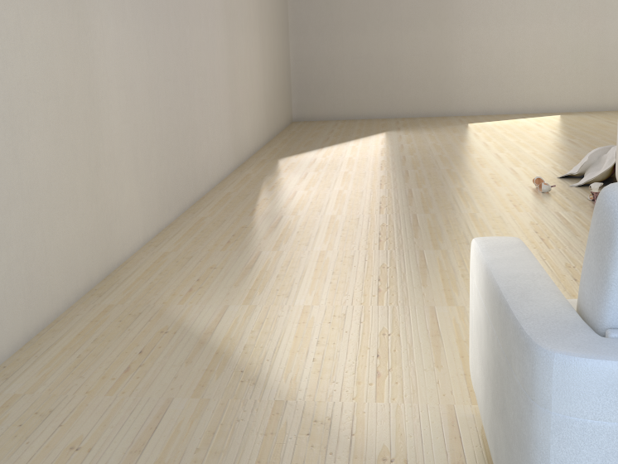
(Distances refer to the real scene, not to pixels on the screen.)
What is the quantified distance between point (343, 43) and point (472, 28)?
6.34 feet

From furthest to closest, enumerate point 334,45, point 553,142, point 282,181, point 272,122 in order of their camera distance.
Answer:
point 334,45, point 272,122, point 553,142, point 282,181

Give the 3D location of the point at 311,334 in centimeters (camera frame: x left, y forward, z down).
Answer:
(-1, 292, 40)

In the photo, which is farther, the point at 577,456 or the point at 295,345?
the point at 295,345

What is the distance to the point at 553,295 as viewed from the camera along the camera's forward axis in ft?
5.15

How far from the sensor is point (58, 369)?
8.72 ft

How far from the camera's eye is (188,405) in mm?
2365

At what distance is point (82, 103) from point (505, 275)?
244 centimetres

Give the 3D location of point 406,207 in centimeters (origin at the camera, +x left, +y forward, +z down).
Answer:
(-67, 513, -17)

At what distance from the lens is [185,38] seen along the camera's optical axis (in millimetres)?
5333

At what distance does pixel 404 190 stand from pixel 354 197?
455mm

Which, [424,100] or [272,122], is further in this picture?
[424,100]

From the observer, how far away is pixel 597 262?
139 cm

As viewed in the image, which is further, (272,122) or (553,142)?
(272,122)

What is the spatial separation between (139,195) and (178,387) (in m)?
2.02

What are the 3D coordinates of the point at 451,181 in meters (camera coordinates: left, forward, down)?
(-1.15, 6.01, -0.41)

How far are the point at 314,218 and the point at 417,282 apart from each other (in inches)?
59.7

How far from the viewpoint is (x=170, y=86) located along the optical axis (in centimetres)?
493

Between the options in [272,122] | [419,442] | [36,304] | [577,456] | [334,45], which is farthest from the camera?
[334,45]

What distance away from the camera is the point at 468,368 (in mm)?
2583

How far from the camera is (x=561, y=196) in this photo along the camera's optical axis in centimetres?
529

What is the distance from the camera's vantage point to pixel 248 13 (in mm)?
7830

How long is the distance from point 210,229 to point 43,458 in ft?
8.93
